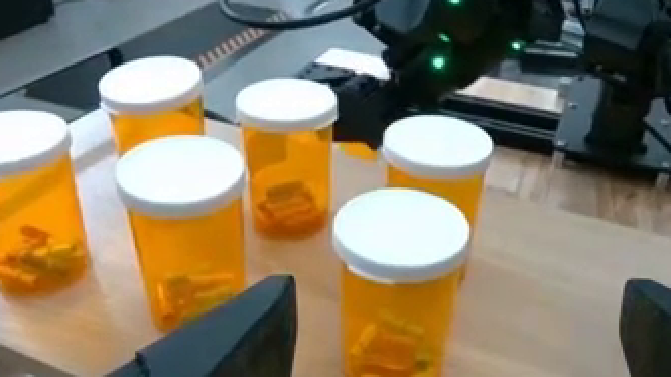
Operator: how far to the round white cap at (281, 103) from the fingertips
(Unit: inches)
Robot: approx. 7.9 in
